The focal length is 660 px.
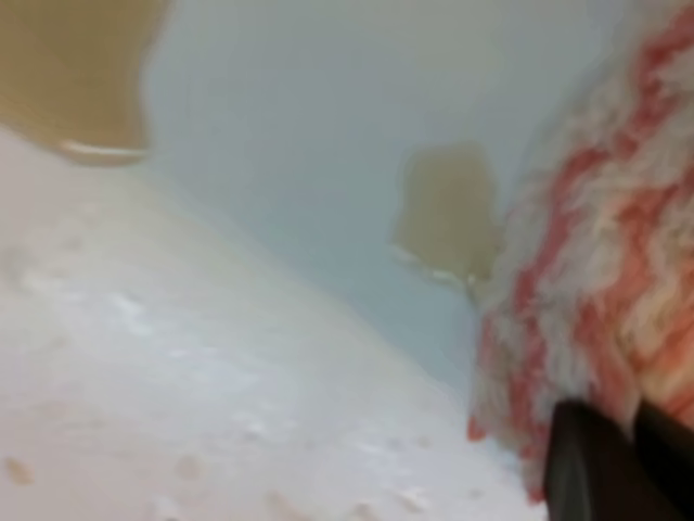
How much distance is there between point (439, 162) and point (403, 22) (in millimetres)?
29

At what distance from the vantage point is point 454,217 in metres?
0.146

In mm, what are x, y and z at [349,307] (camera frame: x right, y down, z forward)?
(3, 7, 161)

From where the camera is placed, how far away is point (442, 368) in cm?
15.8

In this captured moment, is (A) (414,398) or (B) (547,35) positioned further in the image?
(A) (414,398)

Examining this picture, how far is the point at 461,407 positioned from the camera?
0.159m

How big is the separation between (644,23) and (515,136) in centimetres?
3.0

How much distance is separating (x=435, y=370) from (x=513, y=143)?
0.056 m

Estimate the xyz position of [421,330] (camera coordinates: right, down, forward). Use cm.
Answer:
(2.0, 1.2, 15.7)

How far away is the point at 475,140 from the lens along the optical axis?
0.457 feet

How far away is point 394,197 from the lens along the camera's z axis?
148 millimetres

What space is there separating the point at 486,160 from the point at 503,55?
2.1cm

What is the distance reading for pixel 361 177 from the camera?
149 millimetres

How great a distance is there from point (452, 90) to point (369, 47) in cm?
2.0

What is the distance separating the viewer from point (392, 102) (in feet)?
0.466

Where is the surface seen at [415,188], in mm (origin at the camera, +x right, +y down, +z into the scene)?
(18, -20, 146)

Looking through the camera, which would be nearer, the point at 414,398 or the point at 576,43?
the point at 576,43

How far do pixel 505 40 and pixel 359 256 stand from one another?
5.6cm

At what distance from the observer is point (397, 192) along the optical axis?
0.485ft

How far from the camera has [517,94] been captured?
0.439 ft
